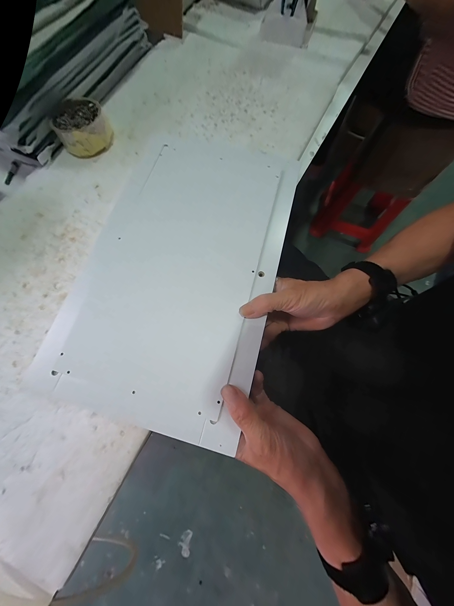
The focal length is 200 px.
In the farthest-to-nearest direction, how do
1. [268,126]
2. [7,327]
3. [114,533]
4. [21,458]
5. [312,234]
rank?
[312,234] → [114,533] → [268,126] → [7,327] → [21,458]

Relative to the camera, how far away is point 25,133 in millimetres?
317

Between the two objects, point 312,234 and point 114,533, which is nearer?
point 114,533

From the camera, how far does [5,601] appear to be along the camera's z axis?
0.613 feet

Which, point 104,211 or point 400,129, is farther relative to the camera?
point 400,129

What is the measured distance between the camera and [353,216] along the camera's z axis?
1.415 metres

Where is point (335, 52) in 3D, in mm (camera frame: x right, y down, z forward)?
(242, -555, 447)

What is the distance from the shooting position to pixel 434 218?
0.284 meters

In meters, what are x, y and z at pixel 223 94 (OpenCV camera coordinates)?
(-0.008, -0.418, 0.404)

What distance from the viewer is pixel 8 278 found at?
0.284 m

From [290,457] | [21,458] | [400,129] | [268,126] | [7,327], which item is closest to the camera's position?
[290,457]

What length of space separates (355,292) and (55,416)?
39.0cm

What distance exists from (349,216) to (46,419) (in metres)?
1.768

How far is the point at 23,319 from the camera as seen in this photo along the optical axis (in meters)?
0.268

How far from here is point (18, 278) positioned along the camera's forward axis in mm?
284

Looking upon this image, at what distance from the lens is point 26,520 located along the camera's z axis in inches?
8.05

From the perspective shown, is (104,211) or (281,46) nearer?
(104,211)

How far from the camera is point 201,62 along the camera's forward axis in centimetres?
41.3

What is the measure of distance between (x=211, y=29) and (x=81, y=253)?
0.617 meters

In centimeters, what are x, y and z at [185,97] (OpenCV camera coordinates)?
(-8.2, -40.1, 39.3)

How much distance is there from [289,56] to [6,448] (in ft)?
2.742

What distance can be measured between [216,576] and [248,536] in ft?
0.582

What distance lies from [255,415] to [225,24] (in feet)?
2.708
